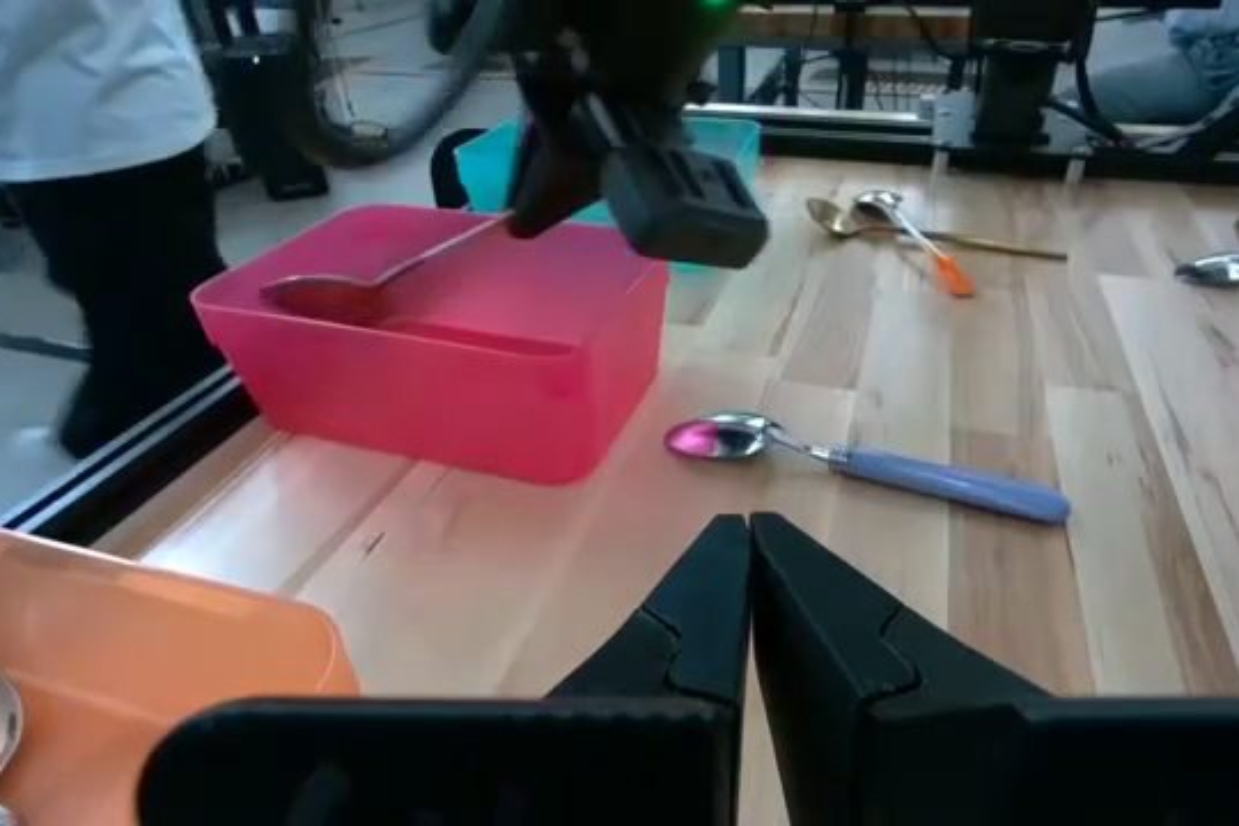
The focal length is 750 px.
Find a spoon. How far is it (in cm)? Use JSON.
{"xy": [730, 434], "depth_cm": 32.3}
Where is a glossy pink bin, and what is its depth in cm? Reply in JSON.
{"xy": [489, 386], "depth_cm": 28.3}
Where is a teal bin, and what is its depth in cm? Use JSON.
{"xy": [489, 152], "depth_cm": 51.7}
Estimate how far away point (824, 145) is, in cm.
67.2
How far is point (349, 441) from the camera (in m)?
0.331
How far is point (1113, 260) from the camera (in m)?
0.484
